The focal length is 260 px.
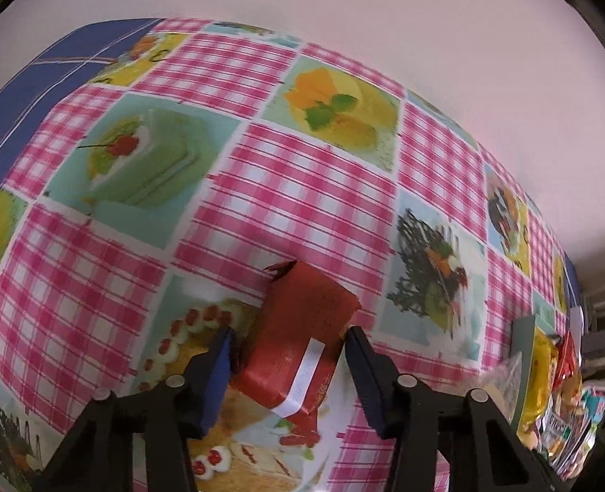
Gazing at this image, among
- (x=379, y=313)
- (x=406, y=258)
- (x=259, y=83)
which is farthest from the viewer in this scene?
(x=259, y=83)

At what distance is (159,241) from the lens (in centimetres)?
12.7

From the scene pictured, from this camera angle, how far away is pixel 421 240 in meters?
0.19

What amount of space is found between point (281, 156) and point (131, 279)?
12.5cm

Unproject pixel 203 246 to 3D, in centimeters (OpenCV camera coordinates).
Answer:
(-5.4, 0.0, 13.4)

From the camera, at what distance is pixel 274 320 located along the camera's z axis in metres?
0.10

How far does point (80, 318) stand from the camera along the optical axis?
0.10 metres

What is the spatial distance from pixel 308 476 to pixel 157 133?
0.24 metres

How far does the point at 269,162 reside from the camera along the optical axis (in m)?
0.17

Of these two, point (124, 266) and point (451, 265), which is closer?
point (124, 266)

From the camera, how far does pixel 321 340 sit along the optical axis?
104 millimetres

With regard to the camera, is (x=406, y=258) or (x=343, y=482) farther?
(x=406, y=258)

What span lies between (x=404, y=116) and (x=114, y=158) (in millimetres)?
263

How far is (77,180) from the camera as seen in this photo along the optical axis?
0.396ft

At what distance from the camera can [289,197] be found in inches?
6.40

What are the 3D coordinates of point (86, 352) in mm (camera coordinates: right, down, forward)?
(-114, 54, 91)

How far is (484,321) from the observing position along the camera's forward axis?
0.18m

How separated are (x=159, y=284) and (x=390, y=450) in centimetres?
17.4

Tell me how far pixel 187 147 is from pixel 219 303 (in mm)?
108

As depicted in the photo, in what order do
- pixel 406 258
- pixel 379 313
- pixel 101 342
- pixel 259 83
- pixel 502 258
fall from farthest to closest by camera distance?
pixel 502 258 → pixel 259 83 → pixel 406 258 → pixel 379 313 → pixel 101 342

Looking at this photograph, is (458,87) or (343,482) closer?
(343,482)

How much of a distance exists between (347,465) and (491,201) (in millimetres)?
298

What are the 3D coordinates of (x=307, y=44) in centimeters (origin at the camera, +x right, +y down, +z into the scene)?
(1.0, -23.7, 23.4)
